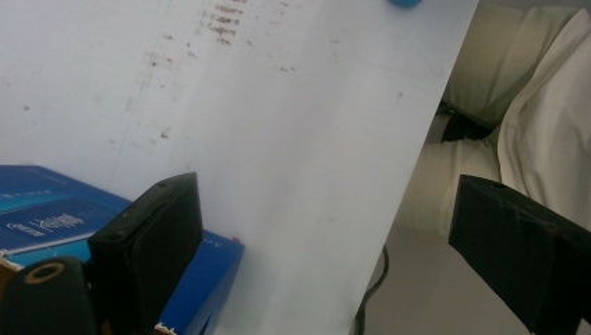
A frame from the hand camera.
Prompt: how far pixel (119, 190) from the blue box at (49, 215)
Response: 10.1 centimeters

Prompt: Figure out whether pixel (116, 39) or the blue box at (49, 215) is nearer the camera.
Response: the blue box at (49, 215)

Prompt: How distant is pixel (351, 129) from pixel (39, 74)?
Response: 33.8 centimeters

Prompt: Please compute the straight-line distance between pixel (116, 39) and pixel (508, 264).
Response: 37.7 centimeters

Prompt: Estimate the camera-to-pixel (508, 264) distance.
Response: 7.4 centimeters

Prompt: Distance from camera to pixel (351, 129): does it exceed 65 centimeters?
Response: no

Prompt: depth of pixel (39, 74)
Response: 32.2 centimeters

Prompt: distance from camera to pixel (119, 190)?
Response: 32.3 centimeters

